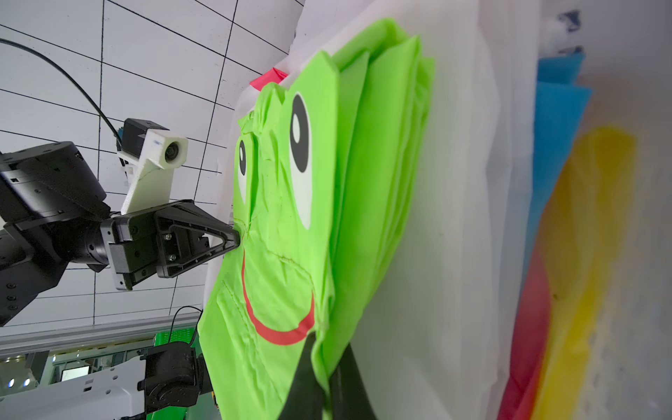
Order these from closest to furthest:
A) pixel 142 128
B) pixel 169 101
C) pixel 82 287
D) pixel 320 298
pixel 320 298 < pixel 142 128 < pixel 169 101 < pixel 82 287

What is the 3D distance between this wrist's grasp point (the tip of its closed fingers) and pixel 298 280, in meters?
0.051

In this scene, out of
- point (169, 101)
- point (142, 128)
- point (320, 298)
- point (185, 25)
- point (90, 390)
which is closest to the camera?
point (320, 298)

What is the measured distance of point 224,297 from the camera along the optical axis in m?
0.211

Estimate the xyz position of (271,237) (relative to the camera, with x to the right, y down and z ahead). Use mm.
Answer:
(-41, 18, 170)

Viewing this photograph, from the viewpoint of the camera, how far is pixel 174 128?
480 millimetres

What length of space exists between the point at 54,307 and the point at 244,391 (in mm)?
701

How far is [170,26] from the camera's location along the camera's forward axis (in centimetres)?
40.0

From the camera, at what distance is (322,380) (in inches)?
2.61

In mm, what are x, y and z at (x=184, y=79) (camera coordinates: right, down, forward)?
(-275, -232, 448)

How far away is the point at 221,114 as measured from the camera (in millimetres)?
503

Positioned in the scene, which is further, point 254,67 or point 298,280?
point 254,67

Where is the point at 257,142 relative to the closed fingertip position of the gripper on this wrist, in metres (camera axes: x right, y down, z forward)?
(-0.057, -0.101, 0.094)

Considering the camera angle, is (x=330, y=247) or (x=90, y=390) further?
(x=90, y=390)

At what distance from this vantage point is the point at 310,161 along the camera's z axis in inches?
3.51

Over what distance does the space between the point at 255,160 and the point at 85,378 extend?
0.419 meters

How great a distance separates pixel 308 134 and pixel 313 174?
1.4 cm

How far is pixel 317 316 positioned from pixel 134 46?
536mm

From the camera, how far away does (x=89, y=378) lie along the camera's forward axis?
339 millimetres

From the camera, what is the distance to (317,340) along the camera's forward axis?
0.247ft

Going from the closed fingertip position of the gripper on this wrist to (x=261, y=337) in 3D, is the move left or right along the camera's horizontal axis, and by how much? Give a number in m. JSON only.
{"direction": "left", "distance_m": 0.043}

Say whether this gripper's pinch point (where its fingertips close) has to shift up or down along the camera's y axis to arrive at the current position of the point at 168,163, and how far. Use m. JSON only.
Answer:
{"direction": "up", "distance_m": 0.082}

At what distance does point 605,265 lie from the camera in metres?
0.106

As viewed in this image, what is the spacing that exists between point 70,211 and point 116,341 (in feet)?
2.146

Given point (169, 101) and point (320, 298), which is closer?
point (320, 298)

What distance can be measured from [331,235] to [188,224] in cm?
16.4

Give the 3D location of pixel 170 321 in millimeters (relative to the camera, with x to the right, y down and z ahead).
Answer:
(-477, 315, 713)
